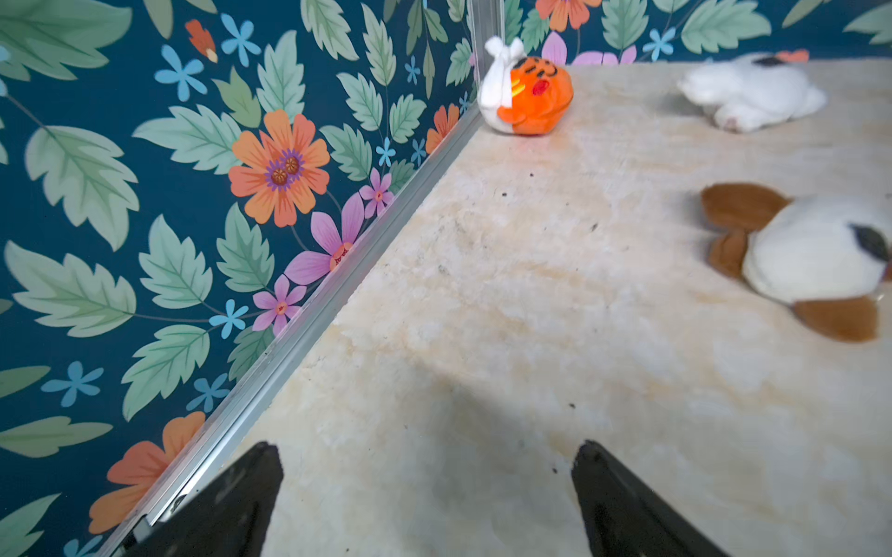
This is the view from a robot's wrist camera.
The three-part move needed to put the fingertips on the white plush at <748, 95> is 26.2 centimeters to the right, 9.9 centimeters up and 23.3 centimeters forward.
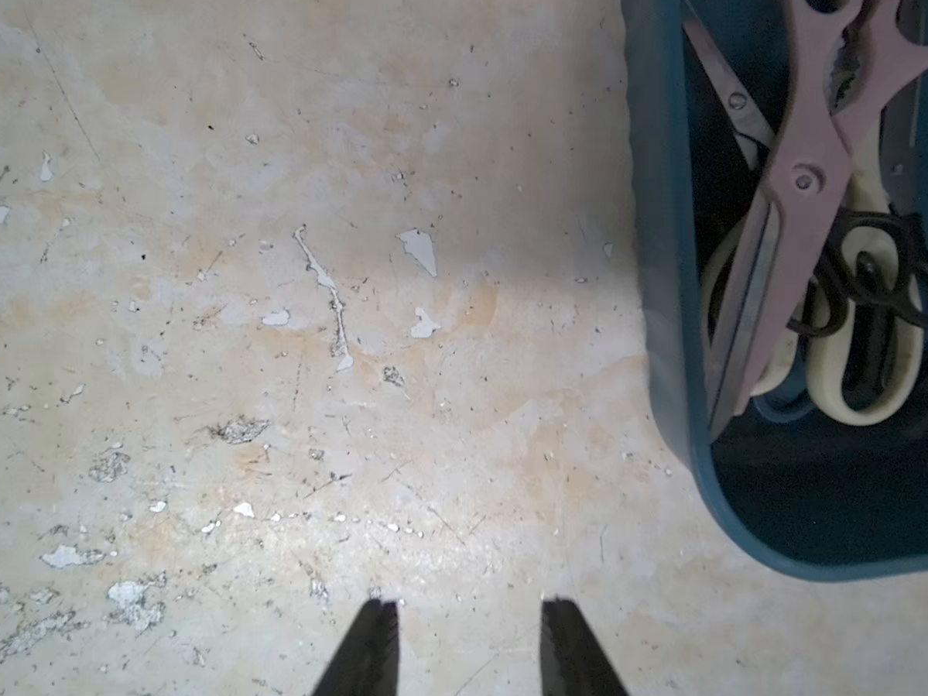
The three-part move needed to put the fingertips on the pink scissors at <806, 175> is 11.5 centimeters to the right, 5.4 centimeters up and 11.7 centimeters forward.
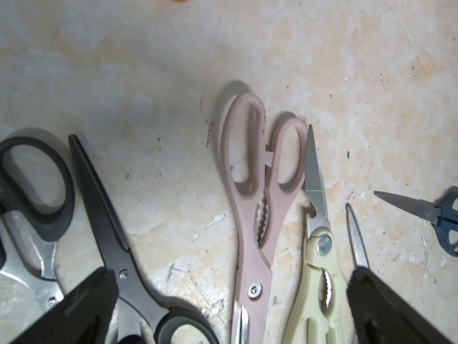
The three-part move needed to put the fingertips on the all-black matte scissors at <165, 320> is 4.2 centimeters to the left, 6.4 centimeters down and 2.1 centimeters forward.
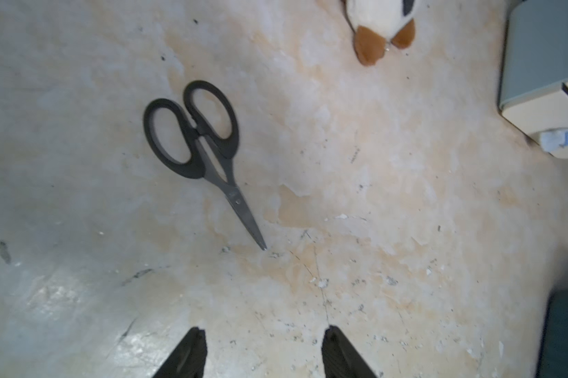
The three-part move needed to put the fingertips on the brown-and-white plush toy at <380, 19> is 9.3 centimeters to the right, 13.2 centimeters up and 17.5 centimeters forward.
